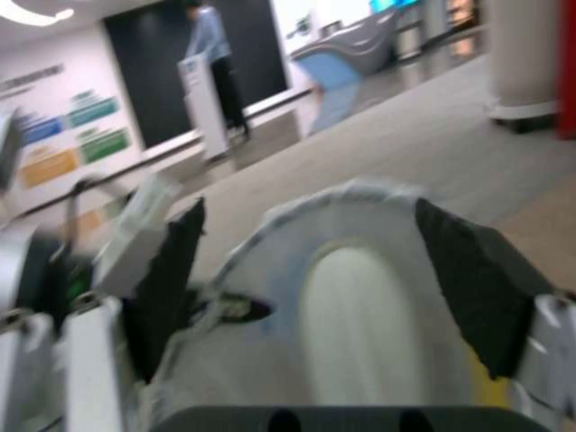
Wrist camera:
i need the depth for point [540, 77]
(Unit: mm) Point [540, 77] sits about 1209 mm away.
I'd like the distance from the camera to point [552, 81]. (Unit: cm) The depth is 118.8 cm.
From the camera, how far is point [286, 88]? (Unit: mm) Close to 5364 mm.
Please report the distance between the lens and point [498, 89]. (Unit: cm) About 132.8 cm.
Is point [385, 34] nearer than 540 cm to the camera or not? yes
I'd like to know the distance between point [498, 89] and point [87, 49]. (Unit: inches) It comes to 224.3 in.
